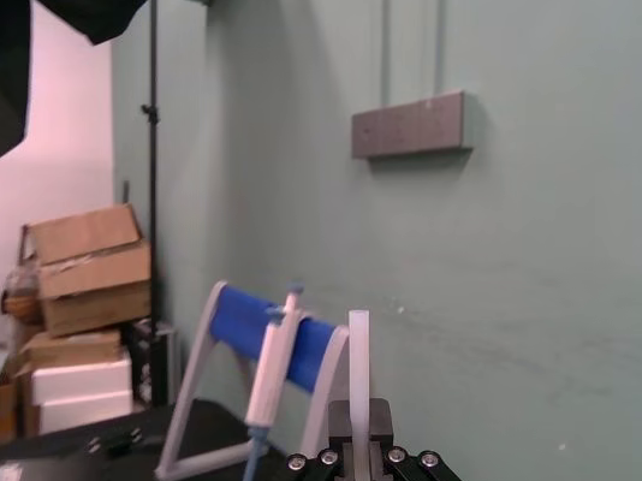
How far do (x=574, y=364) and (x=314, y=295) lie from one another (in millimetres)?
596

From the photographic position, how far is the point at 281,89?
3.937 ft

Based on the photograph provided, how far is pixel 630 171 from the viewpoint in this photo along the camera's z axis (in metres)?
0.58

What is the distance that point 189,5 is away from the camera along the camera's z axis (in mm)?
1644

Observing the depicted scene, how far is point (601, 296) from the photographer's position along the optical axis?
61.2 centimetres

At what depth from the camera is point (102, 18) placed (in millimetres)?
1181

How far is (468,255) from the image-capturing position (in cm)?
77.4

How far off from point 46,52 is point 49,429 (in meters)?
1.82

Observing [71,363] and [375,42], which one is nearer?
[375,42]

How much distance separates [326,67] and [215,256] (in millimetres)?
730

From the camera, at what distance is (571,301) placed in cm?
64.4

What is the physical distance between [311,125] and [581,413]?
30.95 inches

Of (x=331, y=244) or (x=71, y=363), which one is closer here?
(x=331, y=244)

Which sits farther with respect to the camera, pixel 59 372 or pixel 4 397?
pixel 4 397

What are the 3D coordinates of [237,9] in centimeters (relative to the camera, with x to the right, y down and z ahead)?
(-24.1, -67.0, 137.3)

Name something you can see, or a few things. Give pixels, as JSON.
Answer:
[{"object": "rod", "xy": [358, 358]}]

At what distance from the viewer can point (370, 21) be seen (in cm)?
94.3

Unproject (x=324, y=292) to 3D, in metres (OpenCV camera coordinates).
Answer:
(0.007, 0.119, 1.082)
